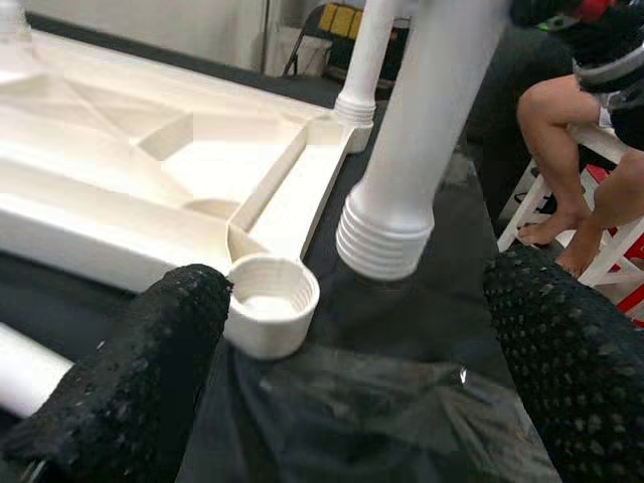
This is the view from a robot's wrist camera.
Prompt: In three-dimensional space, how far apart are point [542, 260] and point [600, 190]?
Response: 42.3in

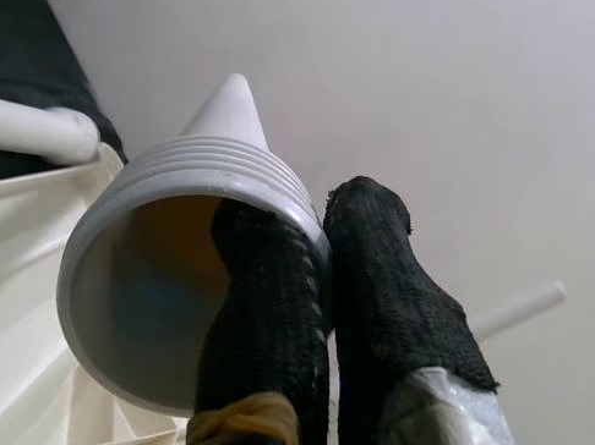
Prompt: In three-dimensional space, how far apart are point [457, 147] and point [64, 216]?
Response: 18.6in

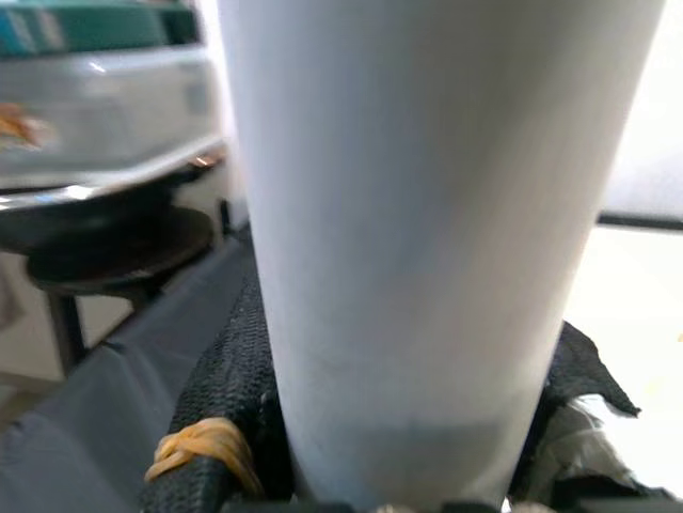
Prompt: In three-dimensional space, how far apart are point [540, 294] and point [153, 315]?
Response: 16.0in

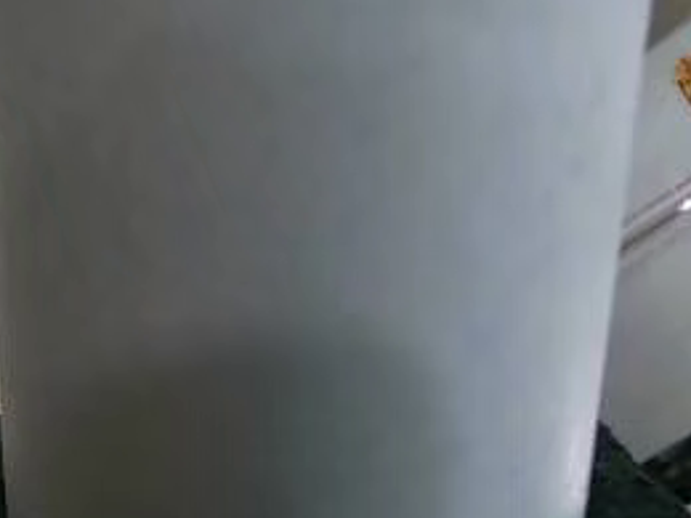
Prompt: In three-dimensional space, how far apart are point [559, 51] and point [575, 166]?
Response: 0.2in

